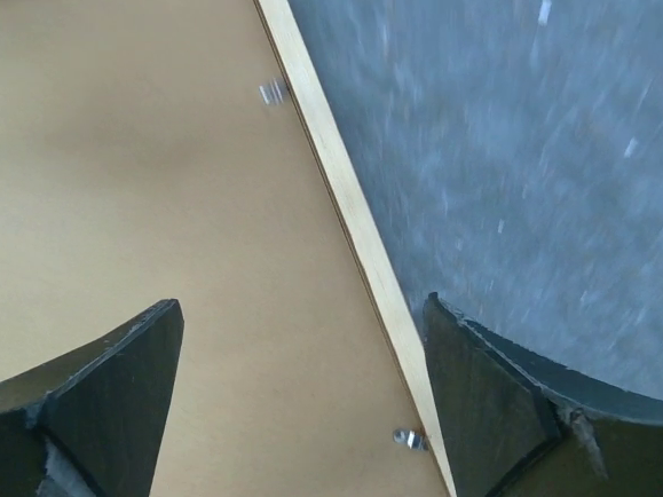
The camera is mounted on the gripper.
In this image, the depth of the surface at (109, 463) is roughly 0.091 m.
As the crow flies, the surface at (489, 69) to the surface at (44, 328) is 0.284 m.
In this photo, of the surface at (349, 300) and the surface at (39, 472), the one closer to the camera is the surface at (39, 472).
